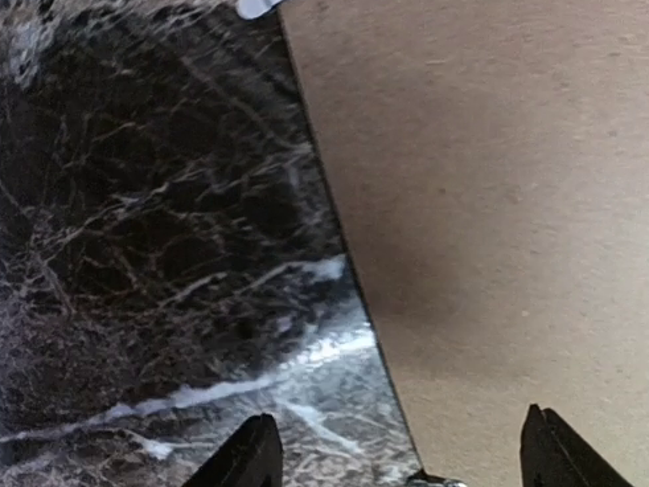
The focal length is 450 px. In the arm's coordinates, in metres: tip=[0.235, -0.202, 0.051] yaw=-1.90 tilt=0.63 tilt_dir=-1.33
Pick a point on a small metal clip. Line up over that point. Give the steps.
Small metal clip: at (422, 485)
Going straight down, the gripper lands at: (334, 374)
Offset right in the picture: about 0.031 m
Offset up in the picture: about -0.058 m
Picture right, in the arm's axes = (cos(yaw), sin(yaw)) = (cos(-1.90), sin(-1.90)) = (-0.323, -0.946)
Picture up, in the arm's axes = (-sin(yaw), cos(yaw)) = (0.946, -0.323)
Move = offset right * picture right + offset up * picture up = 0.031 * (-0.323, -0.946) + (-0.058) * (0.946, -0.323) = (-0.065, -0.011) m
Target = tip + move = (0.235, -0.202) + (-0.065, -0.011) = (0.170, -0.213) m
Distance to move = sqrt((-0.065)^2 + (-0.011)^2) = 0.066 m
Already lined up (within 0.02 m)? 0.066 >= 0.02, so no
